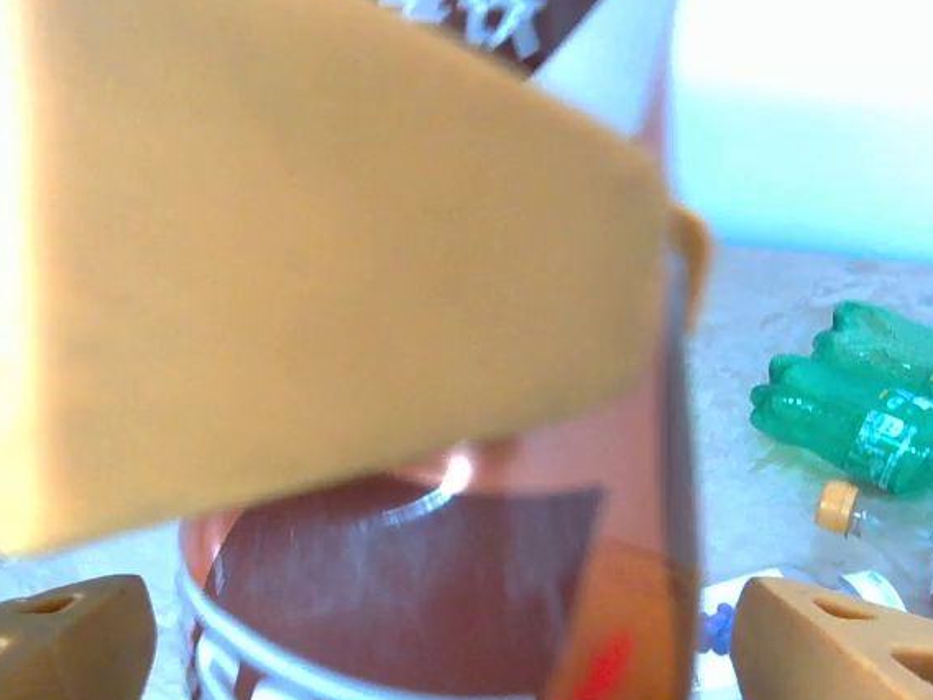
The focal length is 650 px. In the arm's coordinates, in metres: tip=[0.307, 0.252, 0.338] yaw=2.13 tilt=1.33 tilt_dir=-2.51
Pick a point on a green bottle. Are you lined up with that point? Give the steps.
Green bottle: pixel (896, 442)
Spot straight below the gripper: below the image
Error right in the image ≈ 0.199 m
Error up in the image ≈ 0.211 m
Image right, in the arm's axes = (cos(yaw), sin(yaw)) = (cos(2.13), sin(2.13)) = (-0.531, 0.848)
Image up, in the arm's axes = (-sin(yaw), cos(yaw)) = (-0.848, -0.531)
Move = error right × image right + error up × image up = 0.199 × (-0.531, 0.848) + 0.211 × (-0.848, -0.531) = (-0.285, 0.057) m
Target = tip + move = (0.307, 0.252) + (-0.285, 0.057) = (0.022, 0.309) m
Length of the move = √((-0.285)² + 0.057²) = 0.291 m
Lined up (within 0.02 m)? 0.291 ≥ 0.02, so no
